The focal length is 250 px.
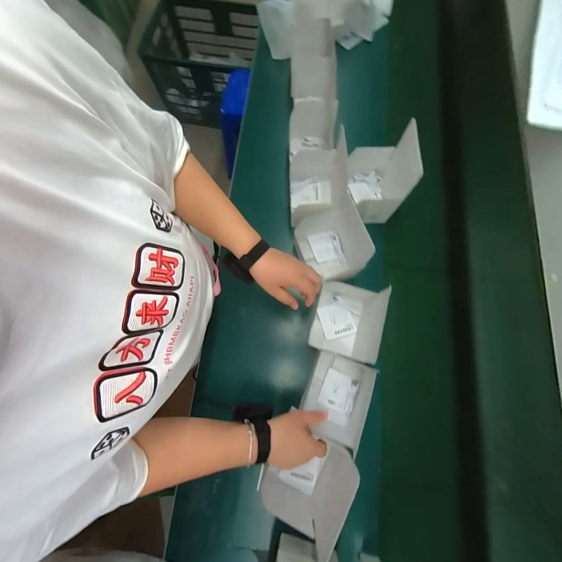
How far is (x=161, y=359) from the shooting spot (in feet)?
0.884

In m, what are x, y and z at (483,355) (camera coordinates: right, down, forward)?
(0.508, 0.188, 0.623)

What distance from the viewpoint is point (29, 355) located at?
15.8cm

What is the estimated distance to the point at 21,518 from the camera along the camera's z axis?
182 mm

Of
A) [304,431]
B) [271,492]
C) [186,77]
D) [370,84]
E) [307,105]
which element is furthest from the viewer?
[186,77]

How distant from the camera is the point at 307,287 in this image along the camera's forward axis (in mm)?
437

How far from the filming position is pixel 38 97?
14.2 centimetres

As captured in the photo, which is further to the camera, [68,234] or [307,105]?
[307,105]

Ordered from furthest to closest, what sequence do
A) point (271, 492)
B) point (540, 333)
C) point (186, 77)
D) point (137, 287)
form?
point (186, 77) → point (540, 333) → point (271, 492) → point (137, 287)

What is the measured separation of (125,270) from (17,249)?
0.064 metres

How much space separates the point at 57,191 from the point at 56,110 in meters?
0.047

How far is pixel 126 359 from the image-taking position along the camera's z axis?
23.5 centimetres

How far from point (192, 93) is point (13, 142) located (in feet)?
5.527

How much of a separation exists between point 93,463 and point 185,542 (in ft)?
1.569

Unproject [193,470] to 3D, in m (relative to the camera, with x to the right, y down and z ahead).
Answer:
(-0.132, 0.287, 0.376)

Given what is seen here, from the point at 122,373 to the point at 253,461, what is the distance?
28.0cm

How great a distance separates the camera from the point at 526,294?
577 millimetres

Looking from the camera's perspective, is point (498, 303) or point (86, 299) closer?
point (86, 299)

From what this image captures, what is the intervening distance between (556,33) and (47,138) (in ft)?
1.412

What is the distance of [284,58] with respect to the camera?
810mm

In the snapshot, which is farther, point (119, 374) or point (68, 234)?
point (119, 374)

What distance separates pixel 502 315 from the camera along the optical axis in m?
0.605

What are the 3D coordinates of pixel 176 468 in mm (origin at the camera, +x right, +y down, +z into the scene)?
(-153, 276, 365)
